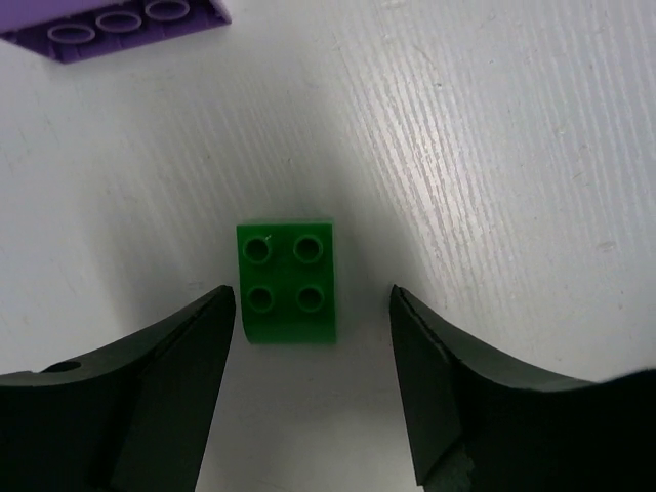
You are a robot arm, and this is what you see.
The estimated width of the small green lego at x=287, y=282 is 1.2 inches.
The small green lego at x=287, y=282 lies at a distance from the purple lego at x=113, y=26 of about 3.8 inches.
